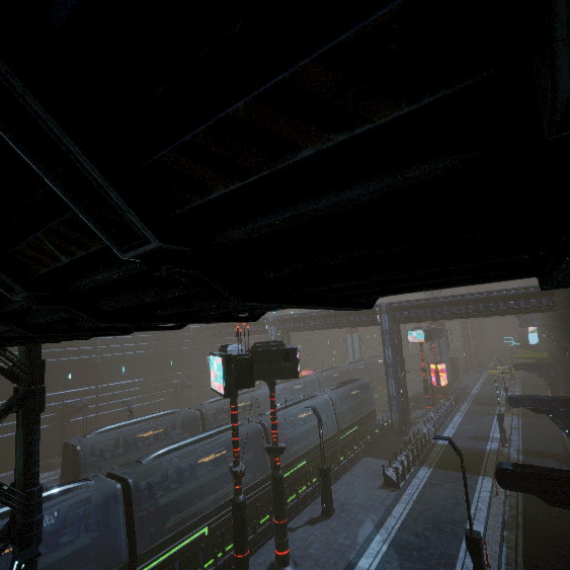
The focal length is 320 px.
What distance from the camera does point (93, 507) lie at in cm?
1306

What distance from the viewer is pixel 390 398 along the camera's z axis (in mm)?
29404

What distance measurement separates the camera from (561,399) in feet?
62.1

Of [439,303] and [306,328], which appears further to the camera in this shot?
[306,328]

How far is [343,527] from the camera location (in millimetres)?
15965

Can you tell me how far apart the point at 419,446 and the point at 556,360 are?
1776cm

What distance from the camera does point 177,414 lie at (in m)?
41.1

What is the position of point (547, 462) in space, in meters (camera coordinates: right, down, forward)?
(17.84, 12.05, 21.48)

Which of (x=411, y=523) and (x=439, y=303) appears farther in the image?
(x=439, y=303)

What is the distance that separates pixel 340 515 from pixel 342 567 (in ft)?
12.7

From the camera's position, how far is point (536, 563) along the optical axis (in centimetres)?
1264

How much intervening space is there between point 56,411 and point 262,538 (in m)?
25.9

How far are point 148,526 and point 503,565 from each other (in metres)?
14.9

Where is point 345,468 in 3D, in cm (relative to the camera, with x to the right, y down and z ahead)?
(426, 1284, 2226)

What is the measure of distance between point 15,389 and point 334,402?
2264cm

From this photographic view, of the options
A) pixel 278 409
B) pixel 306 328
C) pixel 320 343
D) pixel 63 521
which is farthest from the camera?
pixel 320 343

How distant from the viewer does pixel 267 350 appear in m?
14.3

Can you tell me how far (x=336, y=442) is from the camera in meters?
24.6

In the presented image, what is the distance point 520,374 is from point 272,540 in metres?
58.3

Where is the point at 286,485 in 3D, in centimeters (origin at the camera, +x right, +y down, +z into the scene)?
(6, 1152, 1827)

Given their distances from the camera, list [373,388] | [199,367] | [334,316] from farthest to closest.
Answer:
[373,388] → [199,367] → [334,316]

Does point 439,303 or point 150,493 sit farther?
point 439,303

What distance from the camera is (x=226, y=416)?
25934 millimetres
